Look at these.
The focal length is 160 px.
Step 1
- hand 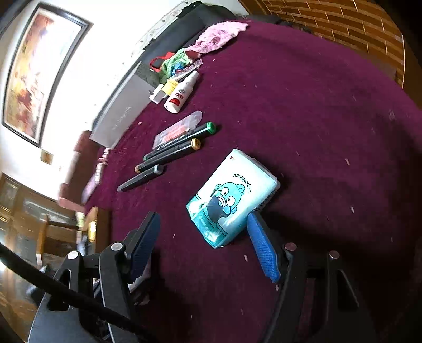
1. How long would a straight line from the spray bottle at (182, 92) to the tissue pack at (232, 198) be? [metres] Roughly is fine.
It comes to 0.23 meters.
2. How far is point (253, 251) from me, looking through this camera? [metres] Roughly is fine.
Approximately 0.11 meters.
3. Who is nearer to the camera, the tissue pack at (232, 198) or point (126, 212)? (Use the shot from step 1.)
the tissue pack at (232, 198)
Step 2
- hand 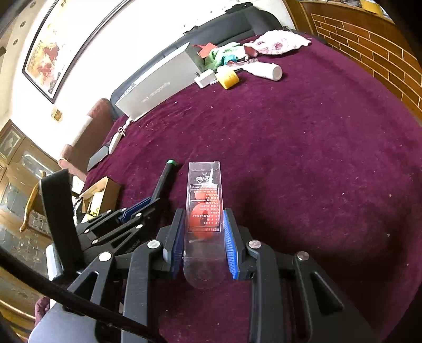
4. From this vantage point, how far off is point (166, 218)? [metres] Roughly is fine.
Point (166, 218) sits about 0.20 meters away.
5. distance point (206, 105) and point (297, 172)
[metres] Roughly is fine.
Somewhere around 0.23 meters.
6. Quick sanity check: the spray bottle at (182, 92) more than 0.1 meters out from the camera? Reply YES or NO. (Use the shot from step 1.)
YES
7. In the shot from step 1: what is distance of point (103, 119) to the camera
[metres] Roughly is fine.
It's about 0.41 meters away.
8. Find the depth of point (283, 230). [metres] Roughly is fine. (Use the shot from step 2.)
0.12 meters, roughly.
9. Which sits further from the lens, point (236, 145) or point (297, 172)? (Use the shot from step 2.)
Farther: point (236, 145)
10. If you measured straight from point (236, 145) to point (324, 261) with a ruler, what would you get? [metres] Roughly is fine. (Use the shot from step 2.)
That's roughly 0.17 meters.
